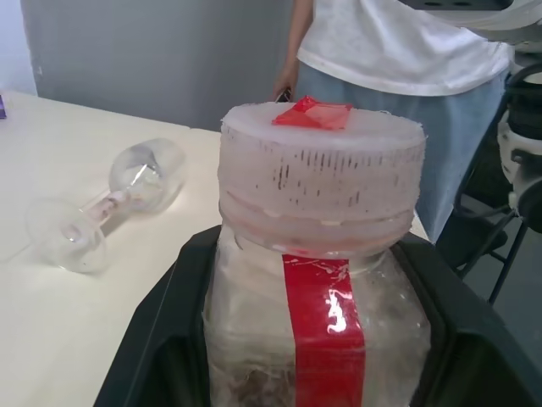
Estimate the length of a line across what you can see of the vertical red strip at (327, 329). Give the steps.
Real size ≈ 1.2 cm
Endpoints: (294, 333), (361, 327)
Apparent size = √((361 - 294)² + (333 - 327)²) = 67 px
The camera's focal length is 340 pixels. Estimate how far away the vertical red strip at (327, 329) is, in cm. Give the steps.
Distance = focal length · real size / apparent size = 340 · 1.2 / 67 = 6.1 cm
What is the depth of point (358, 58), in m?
0.60
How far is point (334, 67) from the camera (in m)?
0.62
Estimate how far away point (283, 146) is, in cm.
5.7
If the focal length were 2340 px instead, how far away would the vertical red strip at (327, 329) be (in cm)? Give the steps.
Distance = focal length · real size / apparent size = 2340 · 1.2 / 67 = 41.9 cm
